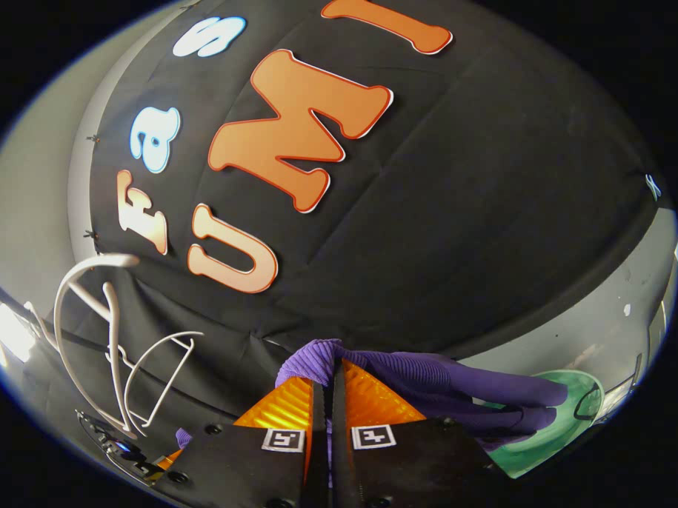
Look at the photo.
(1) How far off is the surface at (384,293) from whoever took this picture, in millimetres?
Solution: About 723 mm.
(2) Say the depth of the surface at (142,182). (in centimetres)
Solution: About 55.1 cm.
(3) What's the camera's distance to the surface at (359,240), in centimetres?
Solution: About 61.5 cm.
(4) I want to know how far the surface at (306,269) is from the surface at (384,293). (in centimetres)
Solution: About 25.7 cm.
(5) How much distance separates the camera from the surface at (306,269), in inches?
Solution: About 27.2 in.
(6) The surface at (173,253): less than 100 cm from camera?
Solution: Yes.
